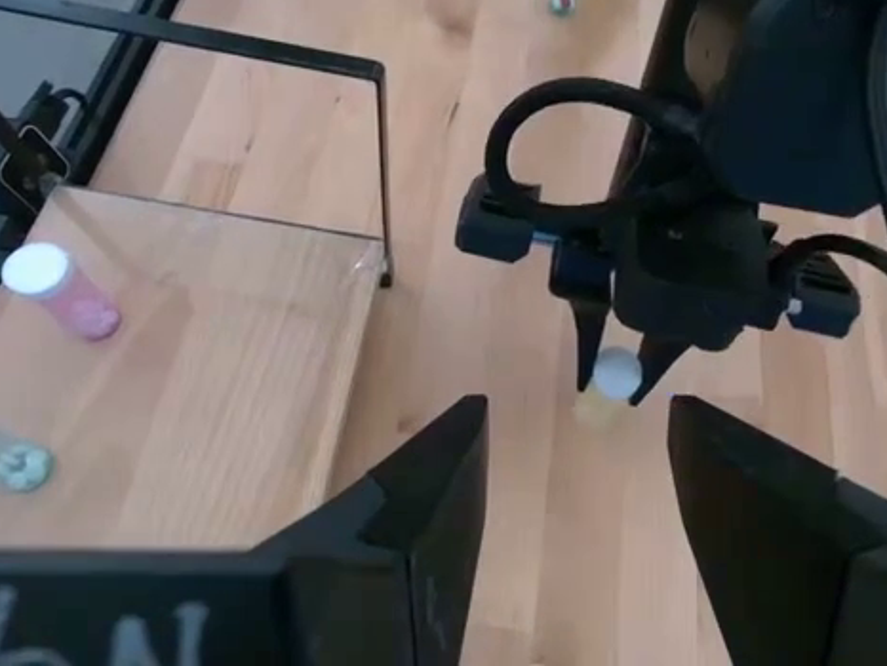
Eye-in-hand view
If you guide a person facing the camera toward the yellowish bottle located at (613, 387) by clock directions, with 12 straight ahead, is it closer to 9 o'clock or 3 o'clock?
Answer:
9 o'clock
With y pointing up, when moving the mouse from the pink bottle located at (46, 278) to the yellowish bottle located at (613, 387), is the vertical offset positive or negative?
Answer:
negative
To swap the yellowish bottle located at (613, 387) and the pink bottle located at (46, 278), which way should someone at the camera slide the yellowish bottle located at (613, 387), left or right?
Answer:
left
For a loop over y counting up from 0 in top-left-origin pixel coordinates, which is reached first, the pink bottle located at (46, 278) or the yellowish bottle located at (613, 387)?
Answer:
the pink bottle
